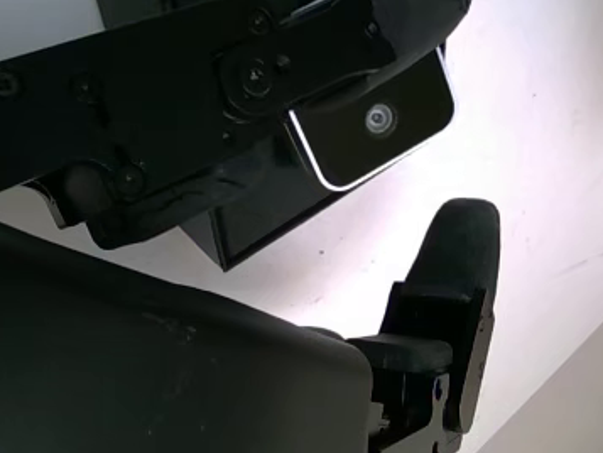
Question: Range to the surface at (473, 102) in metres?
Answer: 0.309 meters

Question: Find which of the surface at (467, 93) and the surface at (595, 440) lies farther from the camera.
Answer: The surface at (595, 440)

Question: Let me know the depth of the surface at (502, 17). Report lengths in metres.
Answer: 0.284 meters

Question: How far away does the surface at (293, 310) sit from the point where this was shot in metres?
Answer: 0.313 meters

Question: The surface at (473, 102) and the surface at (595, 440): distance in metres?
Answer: 0.639 meters

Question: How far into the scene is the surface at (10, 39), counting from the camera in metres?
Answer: 0.152 meters

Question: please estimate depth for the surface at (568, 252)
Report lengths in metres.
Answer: 0.540 meters

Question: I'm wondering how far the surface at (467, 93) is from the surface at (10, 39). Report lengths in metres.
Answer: 0.207 meters

